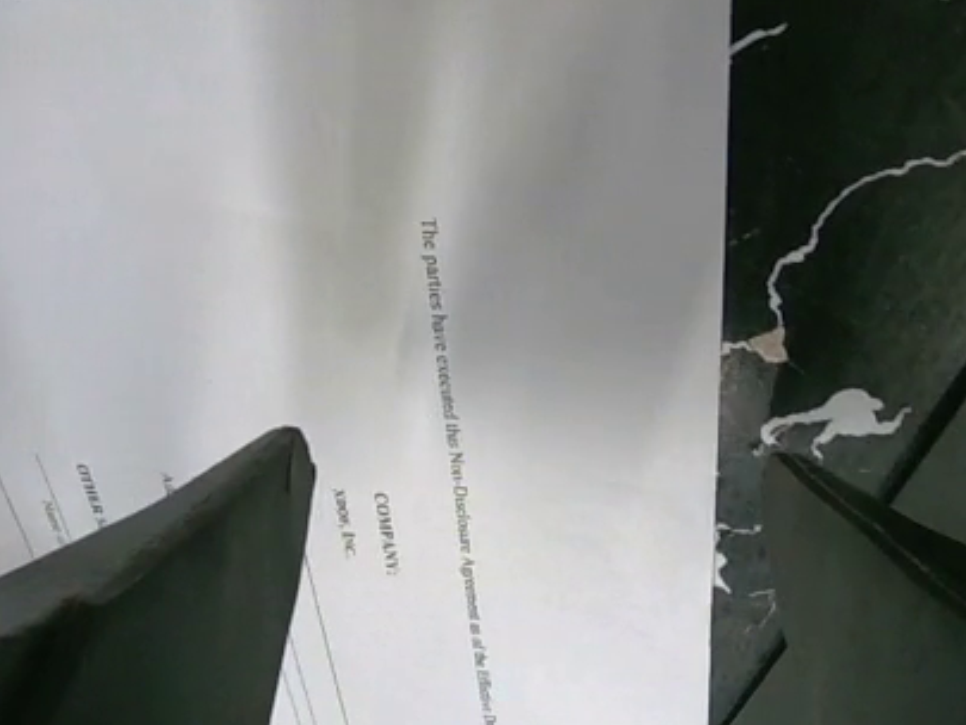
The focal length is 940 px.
For alignment with the sheets near [242, 244], would you move the gripper left or right?

left

Tool tip moves 1 inch along its heading. Still short of the sheets near [242, 244] afterwards? Yes or no?

yes

